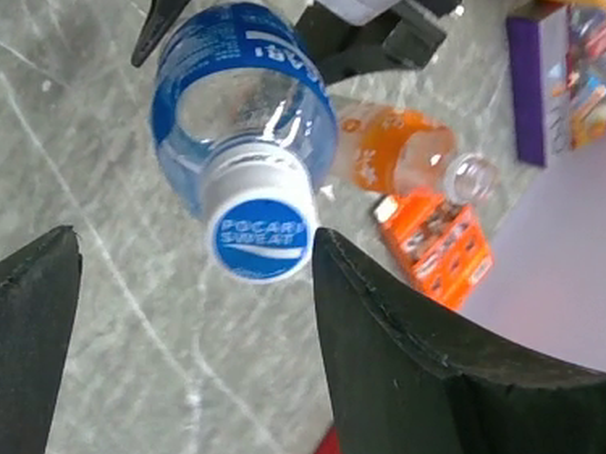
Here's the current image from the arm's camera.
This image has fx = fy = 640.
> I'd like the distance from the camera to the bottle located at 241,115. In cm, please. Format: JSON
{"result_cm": 19.1}
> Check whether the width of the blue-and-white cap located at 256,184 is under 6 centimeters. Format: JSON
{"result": true}
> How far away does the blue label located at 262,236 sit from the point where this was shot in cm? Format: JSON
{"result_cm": 16.0}
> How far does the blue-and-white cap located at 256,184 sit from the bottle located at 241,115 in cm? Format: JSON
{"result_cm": 3.8}
